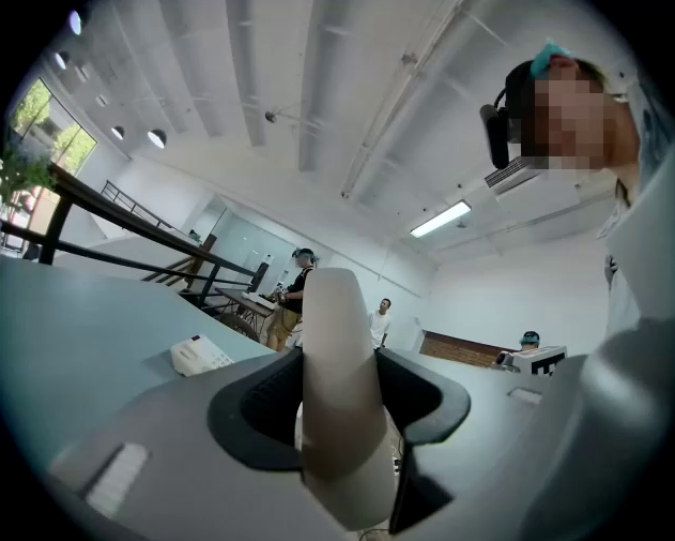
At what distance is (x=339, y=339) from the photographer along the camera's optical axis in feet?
0.35

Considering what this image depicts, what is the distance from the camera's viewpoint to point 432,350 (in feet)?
9.73

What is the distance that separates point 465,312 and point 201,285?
5.42 meters

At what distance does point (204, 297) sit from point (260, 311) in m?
0.61

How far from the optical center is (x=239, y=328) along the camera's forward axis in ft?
4.20

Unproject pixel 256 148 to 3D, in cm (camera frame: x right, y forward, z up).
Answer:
(-204.9, 324.4, 308.3)

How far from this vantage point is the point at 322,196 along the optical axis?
3.44m

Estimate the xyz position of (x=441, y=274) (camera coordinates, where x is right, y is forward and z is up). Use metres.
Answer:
(2.633, 3.683, -0.109)

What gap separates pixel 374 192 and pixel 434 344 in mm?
3465

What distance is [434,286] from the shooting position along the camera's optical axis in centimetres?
371.4

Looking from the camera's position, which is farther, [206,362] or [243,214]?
[243,214]

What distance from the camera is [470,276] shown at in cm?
284.6

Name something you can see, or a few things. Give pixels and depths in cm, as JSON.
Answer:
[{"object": "handset", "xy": [336, 351], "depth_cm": 10.4}]

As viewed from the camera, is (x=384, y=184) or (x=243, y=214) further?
(x=243, y=214)

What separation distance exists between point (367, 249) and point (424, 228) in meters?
1.29

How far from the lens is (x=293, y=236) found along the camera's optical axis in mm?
4591

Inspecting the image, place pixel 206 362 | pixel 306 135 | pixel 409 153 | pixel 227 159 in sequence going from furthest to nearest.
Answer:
1. pixel 227 159
2. pixel 306 135
3. pixel 409 153
4. pixel 206 362

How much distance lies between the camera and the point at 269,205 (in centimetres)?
316.5
